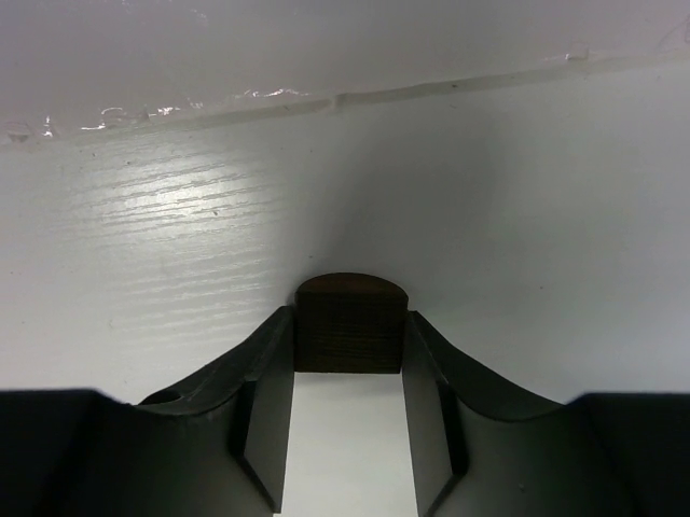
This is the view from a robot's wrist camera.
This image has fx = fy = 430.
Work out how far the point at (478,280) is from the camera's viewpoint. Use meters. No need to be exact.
Approximately 0.15m
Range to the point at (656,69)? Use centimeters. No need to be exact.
Approximately 12cm
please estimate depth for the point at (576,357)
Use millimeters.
Approximately 158mm
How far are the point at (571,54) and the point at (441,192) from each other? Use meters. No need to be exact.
Approximately 0.05m
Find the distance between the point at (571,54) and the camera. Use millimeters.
Approximately 119mm
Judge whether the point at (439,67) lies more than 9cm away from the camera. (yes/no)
Yes
